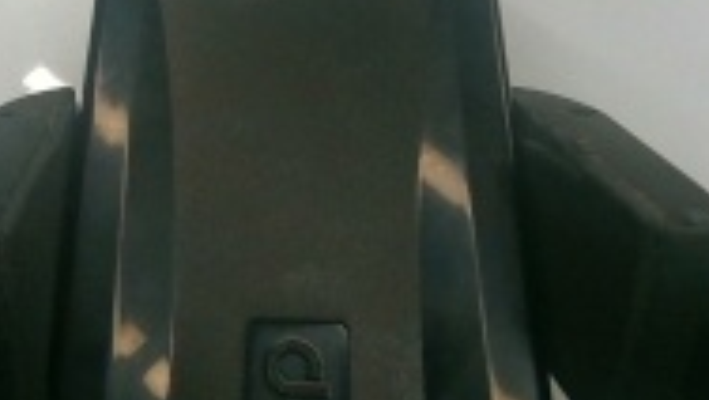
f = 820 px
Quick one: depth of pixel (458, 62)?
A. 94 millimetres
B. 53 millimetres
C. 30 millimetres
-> A
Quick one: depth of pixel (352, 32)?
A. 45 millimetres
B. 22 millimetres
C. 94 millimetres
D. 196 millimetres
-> C
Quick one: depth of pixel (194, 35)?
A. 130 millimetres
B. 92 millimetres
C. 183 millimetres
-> B
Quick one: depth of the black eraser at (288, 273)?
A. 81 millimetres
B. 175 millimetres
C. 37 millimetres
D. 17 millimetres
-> A
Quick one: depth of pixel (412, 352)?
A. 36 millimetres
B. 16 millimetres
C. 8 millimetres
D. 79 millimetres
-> D
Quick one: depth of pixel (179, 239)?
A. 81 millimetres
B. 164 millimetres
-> A
